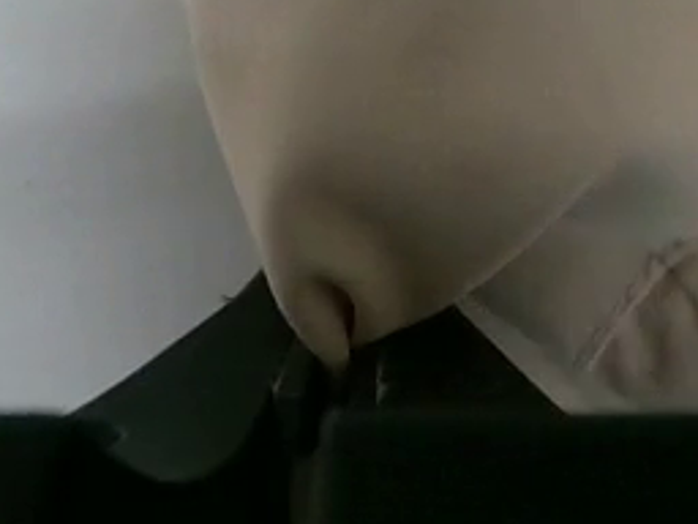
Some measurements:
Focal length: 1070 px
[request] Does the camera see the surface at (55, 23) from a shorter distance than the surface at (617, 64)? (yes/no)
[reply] No.
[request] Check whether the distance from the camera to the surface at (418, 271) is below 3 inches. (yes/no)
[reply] No.
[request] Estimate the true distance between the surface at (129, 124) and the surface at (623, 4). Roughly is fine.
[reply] 3 inches.
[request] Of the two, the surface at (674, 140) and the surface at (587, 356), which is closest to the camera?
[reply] The surface at (674, 140).
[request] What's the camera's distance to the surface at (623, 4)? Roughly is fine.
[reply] 4 inches.
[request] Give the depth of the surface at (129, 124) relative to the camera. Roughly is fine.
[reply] 6 inches.
